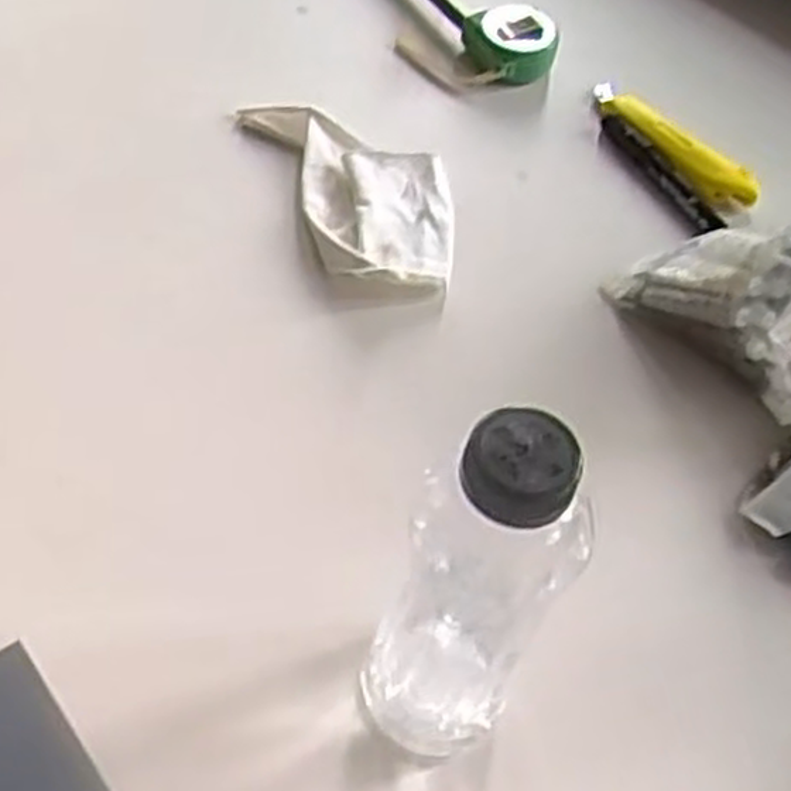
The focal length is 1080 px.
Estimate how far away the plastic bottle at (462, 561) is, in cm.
45.7
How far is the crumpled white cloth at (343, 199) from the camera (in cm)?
75.9
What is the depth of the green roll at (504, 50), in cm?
85.5
